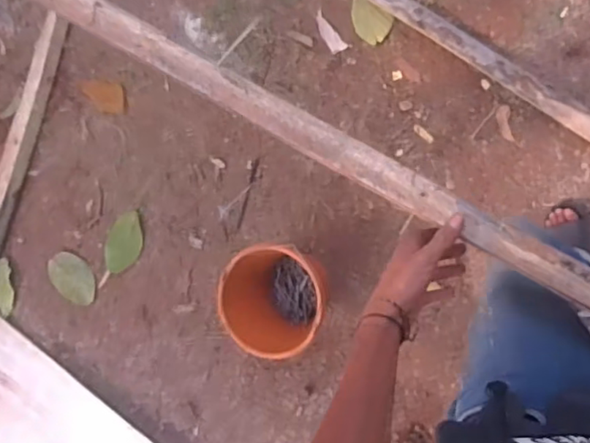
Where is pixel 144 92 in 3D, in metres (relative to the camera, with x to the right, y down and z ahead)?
(-0.382, -0.351, 1.628)

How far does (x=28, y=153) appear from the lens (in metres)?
1.778

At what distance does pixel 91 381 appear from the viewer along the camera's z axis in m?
1.784

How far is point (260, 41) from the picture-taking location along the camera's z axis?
150.1 cm

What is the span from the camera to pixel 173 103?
1.605 m

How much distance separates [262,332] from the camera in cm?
145.3

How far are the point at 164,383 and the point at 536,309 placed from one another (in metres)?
1.259

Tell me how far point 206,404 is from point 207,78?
116.8 cm

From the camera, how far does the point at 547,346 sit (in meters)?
0.624

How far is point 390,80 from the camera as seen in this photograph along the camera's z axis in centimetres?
138.5

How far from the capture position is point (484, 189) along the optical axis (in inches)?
51.74

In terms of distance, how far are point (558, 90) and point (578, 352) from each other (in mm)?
803

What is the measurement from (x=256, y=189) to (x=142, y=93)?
40.4cm

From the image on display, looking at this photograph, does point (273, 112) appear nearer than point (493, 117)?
Yes

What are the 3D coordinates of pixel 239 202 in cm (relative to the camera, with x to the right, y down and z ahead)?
(-13.0, -5.8, 158.5)

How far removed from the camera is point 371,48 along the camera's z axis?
55.03 inches

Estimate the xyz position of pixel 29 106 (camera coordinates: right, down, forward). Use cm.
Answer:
(-70.1, -32.9, 175.3)

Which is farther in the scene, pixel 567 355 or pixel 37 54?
pixel 37 54

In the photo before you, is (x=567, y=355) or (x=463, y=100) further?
(x=463, y=100)

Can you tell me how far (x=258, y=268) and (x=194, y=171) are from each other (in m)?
0.359

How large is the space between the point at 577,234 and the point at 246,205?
0.831 meters

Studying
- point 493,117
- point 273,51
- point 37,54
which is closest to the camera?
point 493,117

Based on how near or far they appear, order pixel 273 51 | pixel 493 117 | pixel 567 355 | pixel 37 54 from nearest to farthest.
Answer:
1. pixel 567 355
2. pixel 493 117
3. pixel 273 51
4. pixel 37 54
